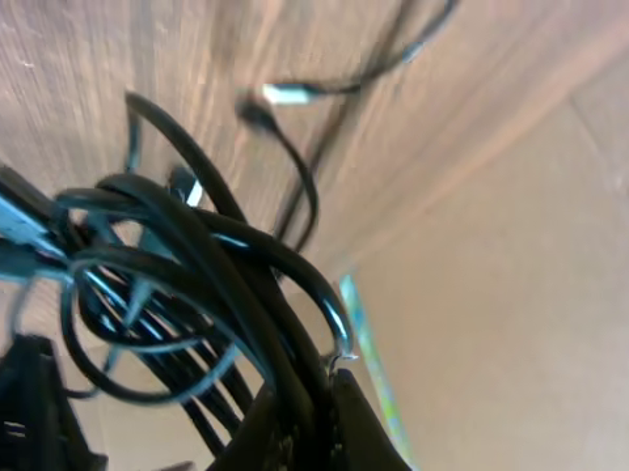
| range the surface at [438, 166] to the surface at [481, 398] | 41.7 cm |
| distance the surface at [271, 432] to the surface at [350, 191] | 47.3 cm |
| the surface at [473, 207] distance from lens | 64.2 cm |
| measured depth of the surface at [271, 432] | 6.4 cm |
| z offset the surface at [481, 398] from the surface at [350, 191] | 18.4 cm |
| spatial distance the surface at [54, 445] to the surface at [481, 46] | 37.8 cm |
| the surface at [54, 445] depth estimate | 20.9 cm |
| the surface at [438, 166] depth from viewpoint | 54.7 cm |
